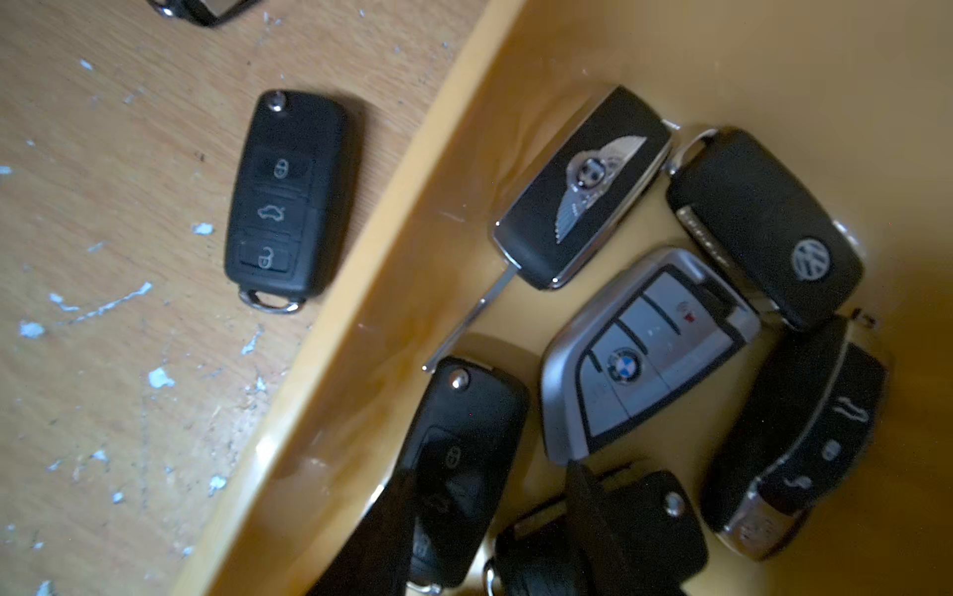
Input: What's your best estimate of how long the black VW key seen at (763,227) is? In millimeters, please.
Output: 64 millimeters
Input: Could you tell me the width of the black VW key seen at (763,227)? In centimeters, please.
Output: 3.3 centimeters
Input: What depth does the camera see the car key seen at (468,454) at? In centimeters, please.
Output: 10.1 centimeters
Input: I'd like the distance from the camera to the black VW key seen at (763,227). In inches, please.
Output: 4.1 inches
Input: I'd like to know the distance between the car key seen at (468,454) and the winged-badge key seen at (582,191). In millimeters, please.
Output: 82 millimeters
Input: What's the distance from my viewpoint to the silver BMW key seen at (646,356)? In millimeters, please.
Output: 104 millimeters
